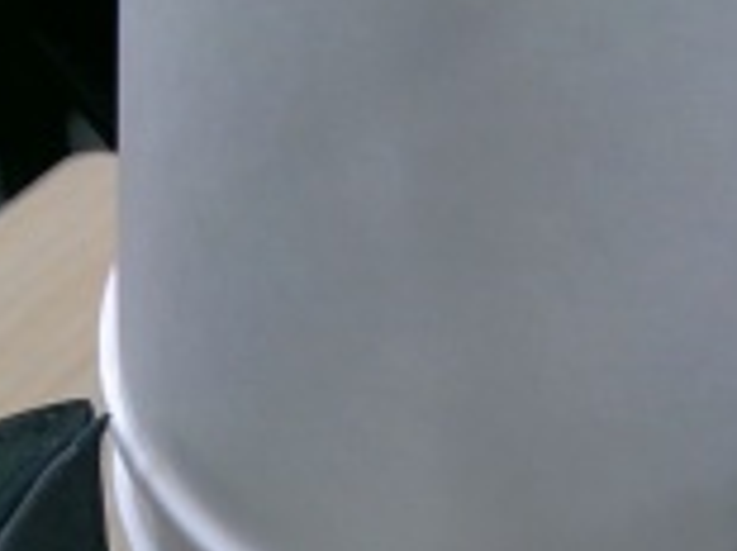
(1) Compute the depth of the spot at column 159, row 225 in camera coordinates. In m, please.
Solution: 0.092
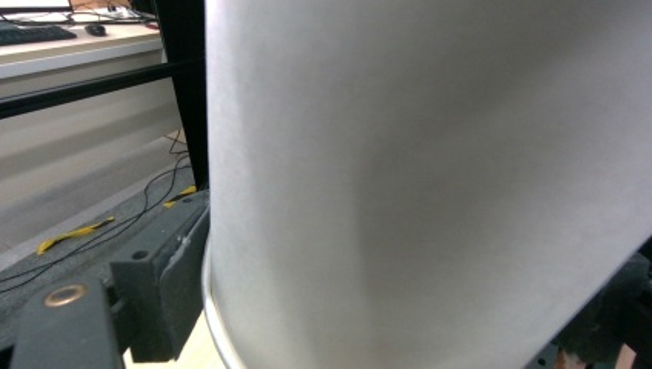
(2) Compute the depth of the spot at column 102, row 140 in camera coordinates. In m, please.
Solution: 1.439
